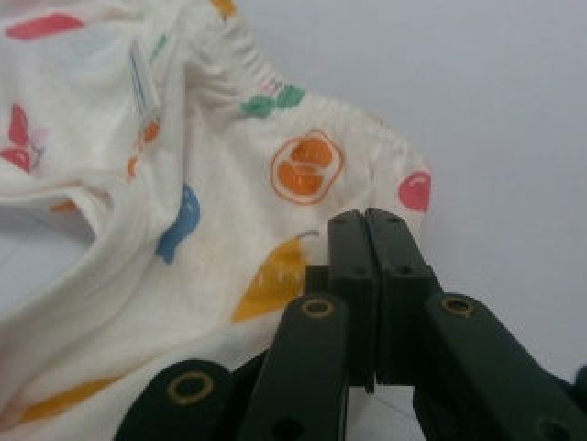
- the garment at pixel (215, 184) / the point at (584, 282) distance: 13.7 cm
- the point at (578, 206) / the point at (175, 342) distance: 15.5 cm
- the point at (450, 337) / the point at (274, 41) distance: 15.9 cm
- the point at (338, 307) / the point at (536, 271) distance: 10.5 cm
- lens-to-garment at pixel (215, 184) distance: 13.8 cm
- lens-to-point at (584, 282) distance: 13.7 cm
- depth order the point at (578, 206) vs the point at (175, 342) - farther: the point at (578, 206)
